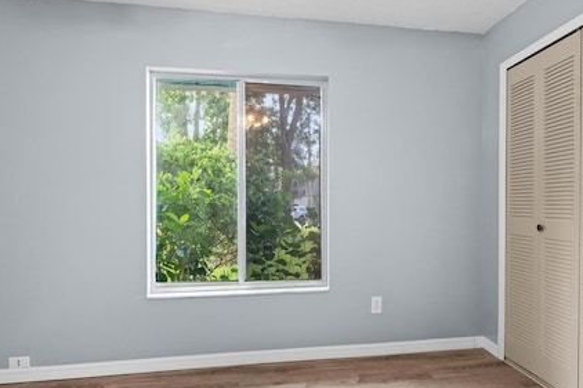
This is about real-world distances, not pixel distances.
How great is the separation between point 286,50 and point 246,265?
1.59 meters

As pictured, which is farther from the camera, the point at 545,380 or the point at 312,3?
the point at 312,3

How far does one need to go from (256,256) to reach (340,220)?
2.26ft

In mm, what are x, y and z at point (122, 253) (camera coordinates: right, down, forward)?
(-1118, 405, 2859)

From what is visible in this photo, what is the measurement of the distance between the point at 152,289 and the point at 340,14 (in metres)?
2.33

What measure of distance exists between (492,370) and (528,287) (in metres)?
0.62

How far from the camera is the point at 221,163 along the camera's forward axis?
10.2 ft

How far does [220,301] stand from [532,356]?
6.95ft

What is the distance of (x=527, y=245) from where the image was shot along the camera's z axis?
2.60m

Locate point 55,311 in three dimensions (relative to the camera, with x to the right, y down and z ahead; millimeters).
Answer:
(-1513, 769, 2784)

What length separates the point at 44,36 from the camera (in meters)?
2.87

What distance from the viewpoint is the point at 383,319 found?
3.02 meters

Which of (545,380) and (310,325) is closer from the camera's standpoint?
(545,380)

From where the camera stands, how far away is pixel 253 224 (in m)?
3.13

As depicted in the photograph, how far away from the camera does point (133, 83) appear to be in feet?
9.59

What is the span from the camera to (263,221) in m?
3.14

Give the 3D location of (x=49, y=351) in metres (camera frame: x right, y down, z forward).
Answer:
(-1.56, 1.03, 2.77)

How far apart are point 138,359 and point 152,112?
1702 millimetres

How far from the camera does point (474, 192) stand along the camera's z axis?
313 centimetres

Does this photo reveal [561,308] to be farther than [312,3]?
No

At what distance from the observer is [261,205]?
3140 mm
